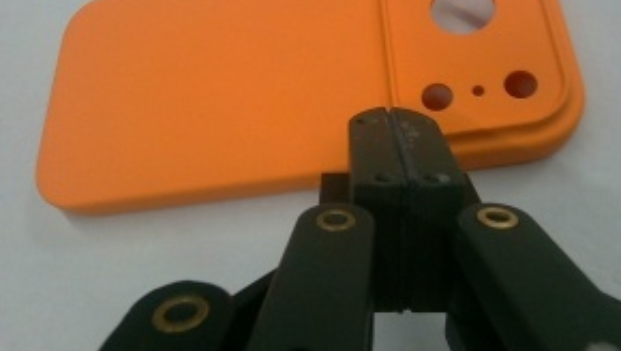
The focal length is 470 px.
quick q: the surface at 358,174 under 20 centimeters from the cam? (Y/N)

Y

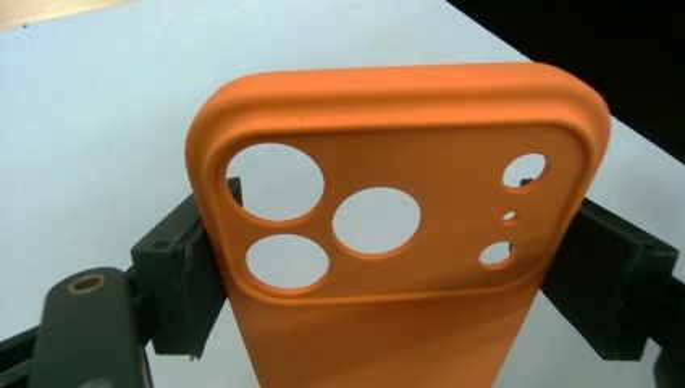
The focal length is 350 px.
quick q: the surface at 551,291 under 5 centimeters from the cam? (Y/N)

N

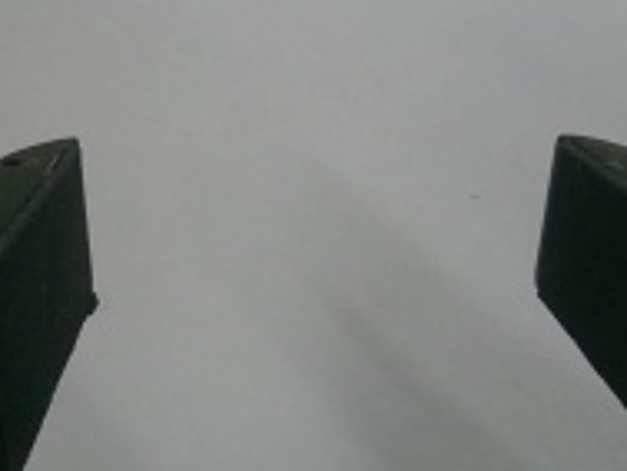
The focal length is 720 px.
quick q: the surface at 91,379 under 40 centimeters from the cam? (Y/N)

Y

